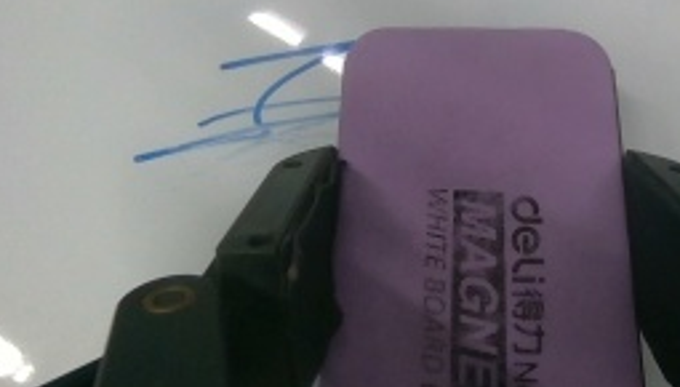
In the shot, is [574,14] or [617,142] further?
[574,14]

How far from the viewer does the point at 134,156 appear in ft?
0.462

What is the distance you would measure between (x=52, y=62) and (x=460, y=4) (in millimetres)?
102

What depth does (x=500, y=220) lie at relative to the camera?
0.083 metres

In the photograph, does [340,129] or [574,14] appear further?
[574,14]

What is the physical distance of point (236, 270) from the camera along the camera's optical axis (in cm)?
6.8

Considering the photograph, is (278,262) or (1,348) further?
(1,348)

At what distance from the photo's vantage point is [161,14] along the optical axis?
15.1 cm

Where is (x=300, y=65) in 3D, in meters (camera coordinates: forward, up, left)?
(0.141, 0.031, 0.009)

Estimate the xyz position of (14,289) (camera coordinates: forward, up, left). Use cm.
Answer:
(13.6, -2.0, 6.9)

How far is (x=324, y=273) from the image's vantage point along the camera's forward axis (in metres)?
0.081

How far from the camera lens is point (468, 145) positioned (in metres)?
0.087

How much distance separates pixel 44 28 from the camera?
0.509 ft

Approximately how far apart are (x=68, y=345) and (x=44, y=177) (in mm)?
39

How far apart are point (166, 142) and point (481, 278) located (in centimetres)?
8.7

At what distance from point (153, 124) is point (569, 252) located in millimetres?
101

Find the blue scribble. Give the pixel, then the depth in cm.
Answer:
[257, 110], 13.9 cm

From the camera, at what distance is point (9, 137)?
0.482 ft
